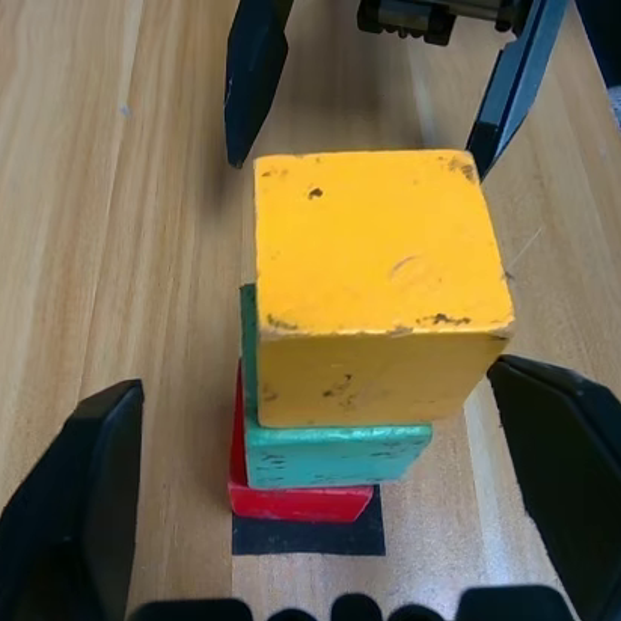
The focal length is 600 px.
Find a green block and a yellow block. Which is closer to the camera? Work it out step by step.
Green block: at (296, 455), depth ~ 13.3 cm
Yellow block: at (386, 315), depth ~ 9.2 cm
Comparison: 9.2 < 13.3
Closer to the camera: yellow block
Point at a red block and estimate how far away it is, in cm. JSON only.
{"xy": [309, 504], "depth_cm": 17.2}
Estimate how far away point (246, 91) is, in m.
0.204
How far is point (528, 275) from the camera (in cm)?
23.7
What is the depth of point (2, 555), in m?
0.075
